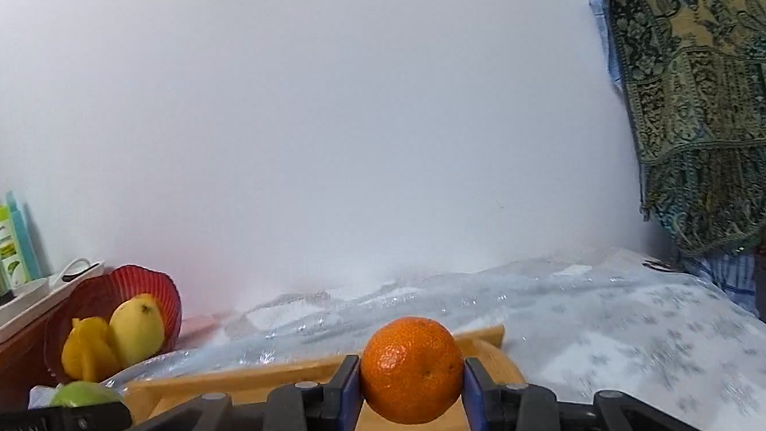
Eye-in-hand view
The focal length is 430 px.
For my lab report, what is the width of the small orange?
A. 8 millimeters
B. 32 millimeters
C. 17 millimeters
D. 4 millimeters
B

